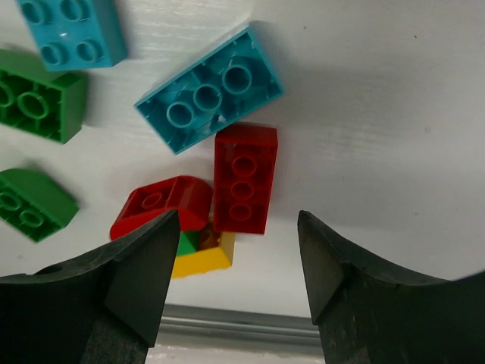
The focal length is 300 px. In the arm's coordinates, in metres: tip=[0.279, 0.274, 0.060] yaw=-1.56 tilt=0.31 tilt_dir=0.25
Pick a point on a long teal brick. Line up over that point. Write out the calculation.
Long teal brick: pixel (210, 90)
Going straight down, the gripper lands at: (242, 194)
Gap right in the image ≈ -0.015 m
Gap up in the image ≈ 0.056 m
Image right, in the arm's axes = (cos(yaw), sin(yaw)) = (cos(-1.56), sin(-1.56)) = (0.011, -1.000)
Image up, in the arm's axes = (-sin(yaw), cos(yaw)) = (1.000, 0.011)
Move = gap right × image right + gap up × image up = -0.015 × (0.011, -1.000) + 0.056 × (1.000, 0.011) = (0.056, 0.016) m
New position = tip + move = (0.279, 0.274) + (0.056, 0.016) = (0.335, 0.290) m
Distance to move = √(0.056² + 0.016²) = 0.058 m
Lined up already (within 0.02 m)? 0.058 ≥ 0.02, so no
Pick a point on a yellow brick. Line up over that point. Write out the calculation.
Yellow brick: pixel (205, 258)
Going straight down, the gripper lands at: (242, 194)
Gap right in the image ≈ -0.022 m
Gap up in the image ≈ -0.046 m
Image right, in the arm's axes = (cos(yaw), sin(yaw)) = (cos(-1.56), sin(-1.56)) = (0.011, -1.000)
Image up, in the arm's axes = (-sin(yaw), cos(yaw)) = (1.000, 0.011)
Move = gap right × image right + gap up × image up = -0.022 × (0.011, -1.000) + (-0.046) × (1.000, 0.011) = (-0.046, 0.021) m
New position = tip + move = (0.279, 0.274) + (-0.046, 0.021) = (0.233, 0.295) m
Distance to move = √((-0.046)² + 0.021²) = 0.051 m
Lined up already (within 0.02 m)? 0.051 ≥ 0.02, so no
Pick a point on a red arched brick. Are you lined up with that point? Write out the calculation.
Red arched brick: pixel (160, 203)
Going straight down, the gripper lands at: (242, 194)
Gap right in the image ≈ -0.049 m
Gap up in the image ≈ -0.009 m
Image right, in the arm's axes = (cos(yaw), sin(yaw)) = (cos(-1.56), sin(-1.56)) = (0.011, -1.000)
Image up, in the arm's axes = (-sin(yaw), cos(yaw)) = (1.000, 0.011)
Move = gap right × image right + gap up × image up = -0.049 × (0.011, -1.000) + (-0.009) × (1.000, 0.011) = (-0.010, 0.049) m
New position = tip + move = (0.279, 0.274) + (-0.010, 0.049) = (0.269, 0.323) m
Distance to move = √((-0.010)² + 0.049²) = 0.050 m
Lined up (within 0.02 m)? 0.050 ≥ 0.02, so no
